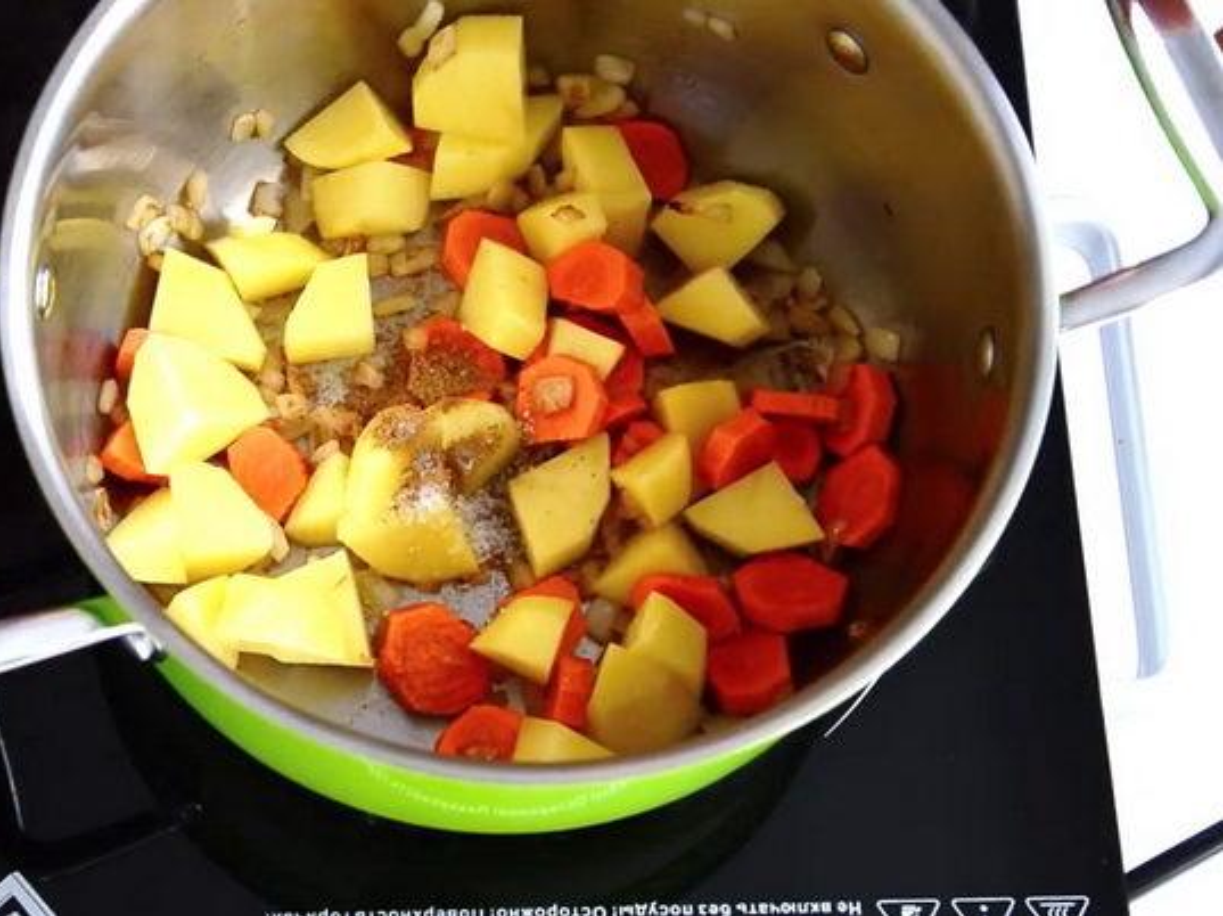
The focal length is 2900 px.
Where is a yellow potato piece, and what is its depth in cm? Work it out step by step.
Location: (404, 502)
Edges: (381, 413), (427, 582)
Size in the image = √((427 - 381)² + (582 - 413)²) = 175 px
True size ≈ 4.0 cm
Depth = focal length × true size / size in the image = 2900 × 4.0 / 175 = 66.3 cm
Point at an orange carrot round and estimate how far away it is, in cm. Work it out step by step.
Location: (431, 661)
Edges: (388, 614), (470, 705)
Size in the image = √((470 - 388)² + (705 - 614)²) = 122 px
True size ≈ 2.8 cm
Depth = focal length × true size / size in the image = 2900 × 2.8 / 122 = 66.6 cm
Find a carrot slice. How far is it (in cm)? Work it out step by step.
Location: (791, 593)
Edges: (732, 584), (841, 600)
Size in the image = √((841 - 732)² + (600 - 584)²) = 110 px
True size ≈ 2.5 cm
Depth = focal length × true size / size in the image = 2900 × 2.5 / 110 = 65.9 cm
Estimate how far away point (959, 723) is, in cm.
64.5
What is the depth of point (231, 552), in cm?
65.7
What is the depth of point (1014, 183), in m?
0.61
